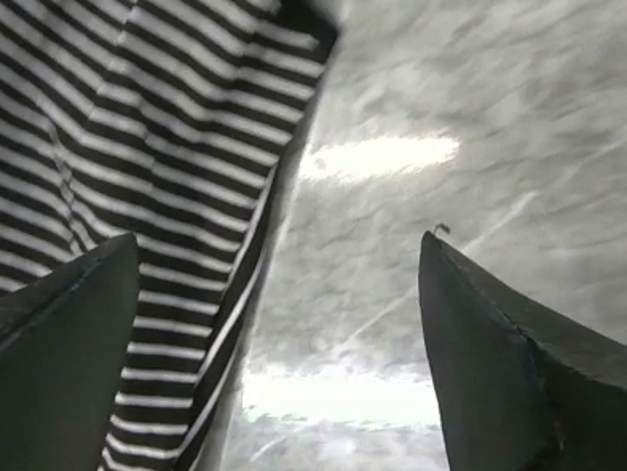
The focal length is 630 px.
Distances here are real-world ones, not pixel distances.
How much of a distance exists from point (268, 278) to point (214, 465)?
3.23 inches

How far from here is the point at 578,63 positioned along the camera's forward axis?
0.199 meters

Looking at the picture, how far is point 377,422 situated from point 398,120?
11.0 cm

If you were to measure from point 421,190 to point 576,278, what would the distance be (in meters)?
0.058

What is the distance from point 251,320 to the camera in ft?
0.839

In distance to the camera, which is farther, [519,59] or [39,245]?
[39,245]

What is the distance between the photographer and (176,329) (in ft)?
0.811

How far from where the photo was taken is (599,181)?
0.653 ft

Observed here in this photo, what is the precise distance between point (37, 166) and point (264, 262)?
102 mm

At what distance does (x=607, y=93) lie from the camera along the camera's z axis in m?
0.196

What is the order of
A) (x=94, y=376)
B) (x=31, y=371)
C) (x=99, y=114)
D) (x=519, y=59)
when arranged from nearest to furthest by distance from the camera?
(x=31, y=371) → (x=94, y=376) → (x=519, y=59) → (x=99, y=114)

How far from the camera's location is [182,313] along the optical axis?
247 millimetres

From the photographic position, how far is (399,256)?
22.8 cm

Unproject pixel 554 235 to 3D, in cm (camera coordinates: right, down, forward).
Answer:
(7.8, 0.0, 20.6)

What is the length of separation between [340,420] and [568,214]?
0.364 feet

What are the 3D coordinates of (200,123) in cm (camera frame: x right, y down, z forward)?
(-4.3, -4.2, 23.4)

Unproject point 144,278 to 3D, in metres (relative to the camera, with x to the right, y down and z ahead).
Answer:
(-0.065, 0.016, 0.243)

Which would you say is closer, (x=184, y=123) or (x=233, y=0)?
(x=233, y=0)

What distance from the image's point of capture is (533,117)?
0.206 m

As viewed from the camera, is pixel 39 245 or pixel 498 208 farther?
pixel 39 245

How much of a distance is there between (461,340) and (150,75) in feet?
0.531

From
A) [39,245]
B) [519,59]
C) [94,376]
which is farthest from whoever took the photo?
[39,245]

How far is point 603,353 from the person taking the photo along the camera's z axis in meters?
0.083
